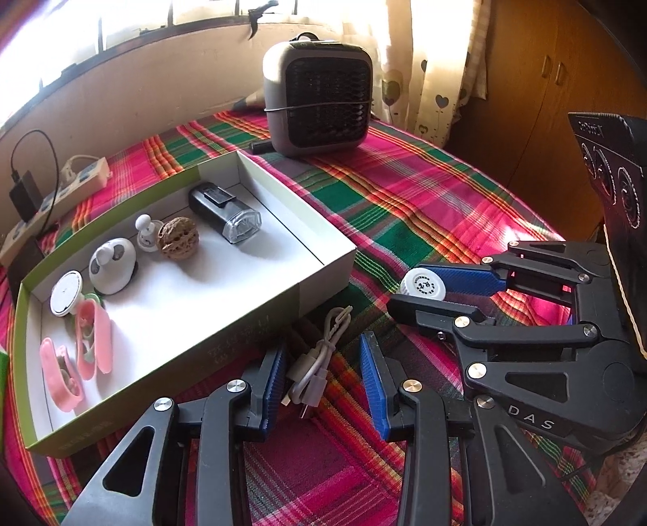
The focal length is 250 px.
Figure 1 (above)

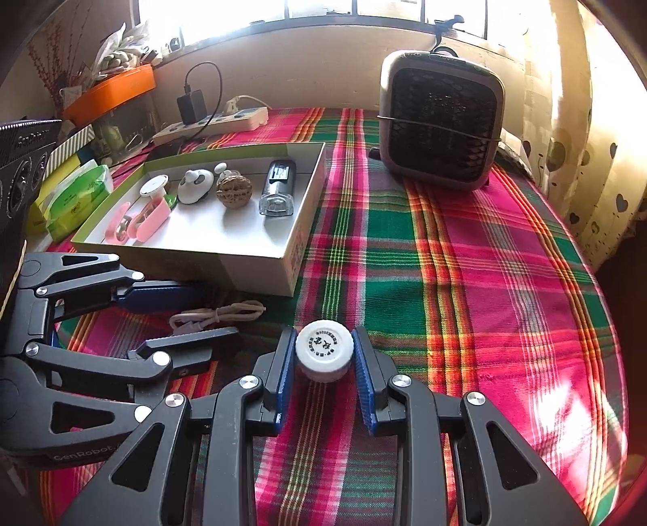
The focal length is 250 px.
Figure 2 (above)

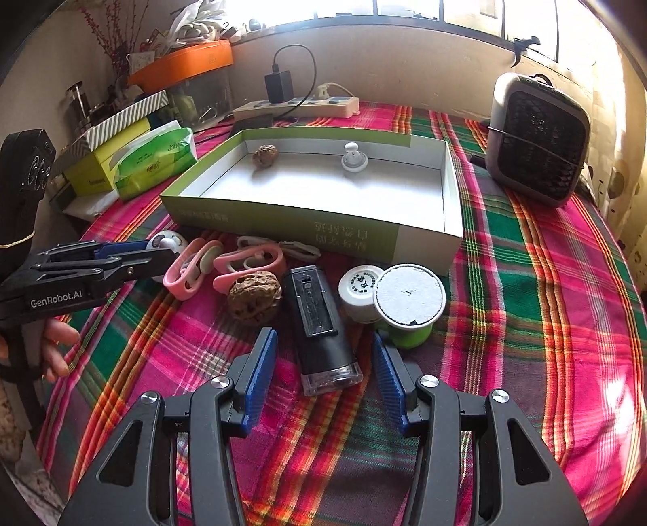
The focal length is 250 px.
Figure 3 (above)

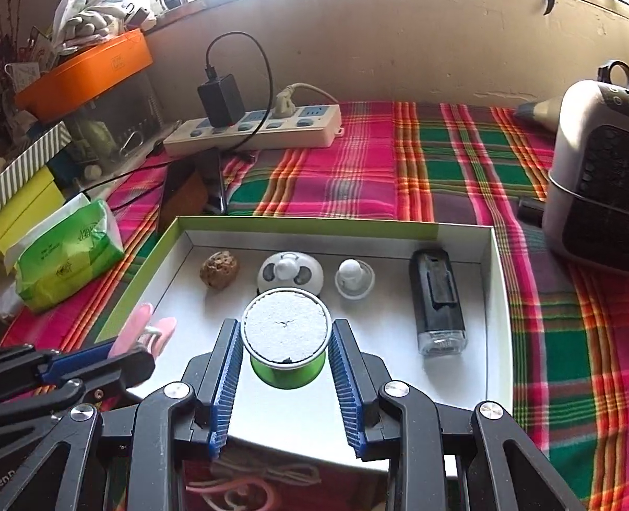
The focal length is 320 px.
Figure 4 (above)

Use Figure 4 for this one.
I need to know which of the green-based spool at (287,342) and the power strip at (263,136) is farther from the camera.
the power strip
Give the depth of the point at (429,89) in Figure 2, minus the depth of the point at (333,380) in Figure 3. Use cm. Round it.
6 centimetres
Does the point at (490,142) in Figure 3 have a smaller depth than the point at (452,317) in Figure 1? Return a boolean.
false
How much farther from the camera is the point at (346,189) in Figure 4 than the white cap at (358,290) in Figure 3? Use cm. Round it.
16 centimetres
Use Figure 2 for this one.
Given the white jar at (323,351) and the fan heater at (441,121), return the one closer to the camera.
the white jar
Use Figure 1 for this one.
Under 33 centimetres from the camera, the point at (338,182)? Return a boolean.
true
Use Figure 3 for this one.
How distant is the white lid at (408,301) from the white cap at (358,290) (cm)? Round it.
3 centimetres
